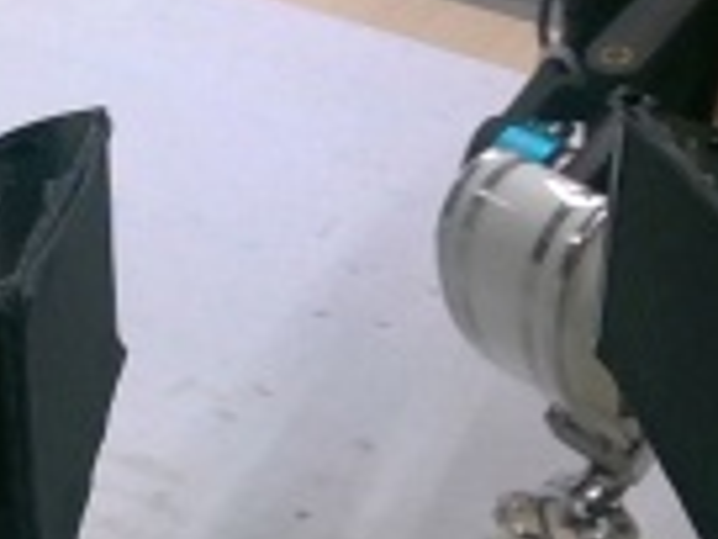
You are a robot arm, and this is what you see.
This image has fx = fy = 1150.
Of pixel column 562, row 494 and the fob at column 514, row 272, which sits deeper in the scene?
Answer:
pixel column 562, row 494
Looking at this photo, what's the depth of pixel column 182, row 319, in meters?
Answer:
0.340 m
I wonder if pixel column 688, row 377 is further away from the camera than pixel column 382, row 420.
Answer:
nope
What is the depth value of pixel column 467, row 266, in meters?
Answer:
0.181 m
What distance is pixel column 76, row 208 from the camera at, in meters?
Answer:
0.093 m
